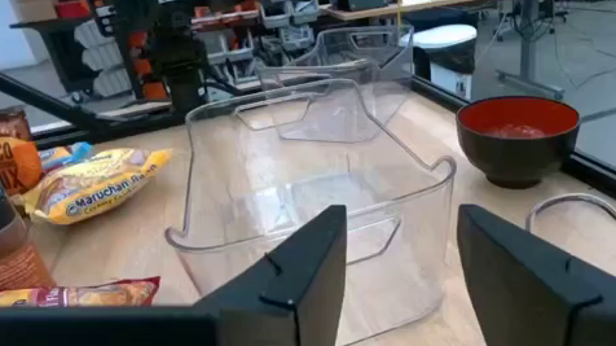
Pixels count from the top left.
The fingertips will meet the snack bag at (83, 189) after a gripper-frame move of 12in left, 5in down and 11in forward.
